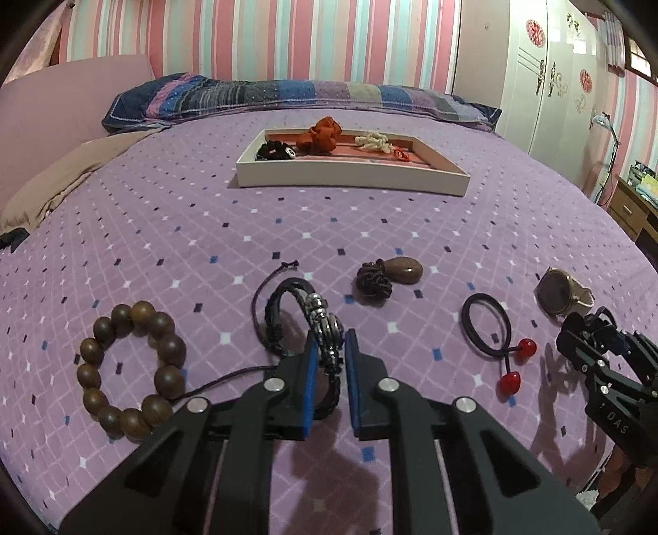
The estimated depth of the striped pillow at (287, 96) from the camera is 95 centimetres.
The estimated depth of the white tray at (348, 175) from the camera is 31 centimetres.
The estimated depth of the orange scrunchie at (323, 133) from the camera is 40 centimetres.
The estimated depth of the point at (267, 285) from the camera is 18 centimetres.
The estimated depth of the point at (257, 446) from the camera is 5 centimetres.
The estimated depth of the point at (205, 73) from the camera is 121 centimetres.
